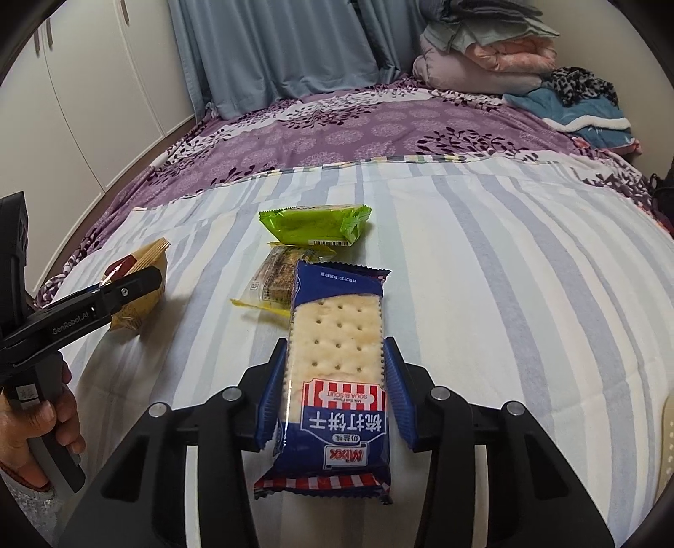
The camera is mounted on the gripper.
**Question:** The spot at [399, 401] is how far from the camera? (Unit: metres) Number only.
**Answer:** 0.081

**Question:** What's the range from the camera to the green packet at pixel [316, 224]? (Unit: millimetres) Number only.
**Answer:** 178

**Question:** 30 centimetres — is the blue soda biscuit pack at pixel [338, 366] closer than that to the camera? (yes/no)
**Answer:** yes

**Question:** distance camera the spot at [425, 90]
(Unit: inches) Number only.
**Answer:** 32.4

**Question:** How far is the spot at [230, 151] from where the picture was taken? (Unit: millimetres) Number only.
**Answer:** 693

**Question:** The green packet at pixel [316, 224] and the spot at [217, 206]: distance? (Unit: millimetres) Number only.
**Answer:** 360

